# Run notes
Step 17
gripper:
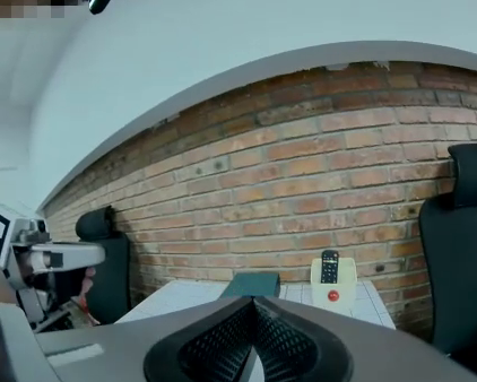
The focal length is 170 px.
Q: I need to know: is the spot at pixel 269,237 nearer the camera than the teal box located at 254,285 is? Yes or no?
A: no
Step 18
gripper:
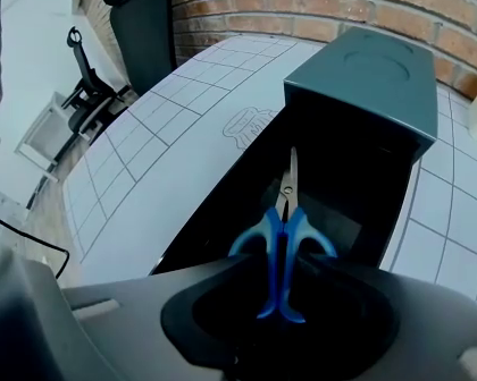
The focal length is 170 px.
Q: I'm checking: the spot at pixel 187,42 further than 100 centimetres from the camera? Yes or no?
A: no
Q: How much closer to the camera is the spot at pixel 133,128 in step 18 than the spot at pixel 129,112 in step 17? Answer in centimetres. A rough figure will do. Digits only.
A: 26
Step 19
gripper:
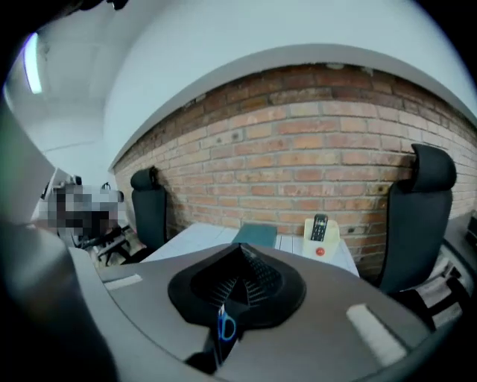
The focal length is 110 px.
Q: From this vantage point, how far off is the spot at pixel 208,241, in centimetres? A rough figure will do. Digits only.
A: 49
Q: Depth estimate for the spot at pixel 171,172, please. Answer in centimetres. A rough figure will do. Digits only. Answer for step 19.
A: 68
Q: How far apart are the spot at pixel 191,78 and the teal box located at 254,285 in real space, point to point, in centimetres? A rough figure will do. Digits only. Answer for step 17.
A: 63
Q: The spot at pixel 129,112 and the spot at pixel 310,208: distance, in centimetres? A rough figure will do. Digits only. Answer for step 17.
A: 71
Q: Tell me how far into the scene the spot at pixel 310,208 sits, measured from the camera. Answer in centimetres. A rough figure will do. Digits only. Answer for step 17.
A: 48
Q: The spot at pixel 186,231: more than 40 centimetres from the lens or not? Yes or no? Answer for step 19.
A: yes
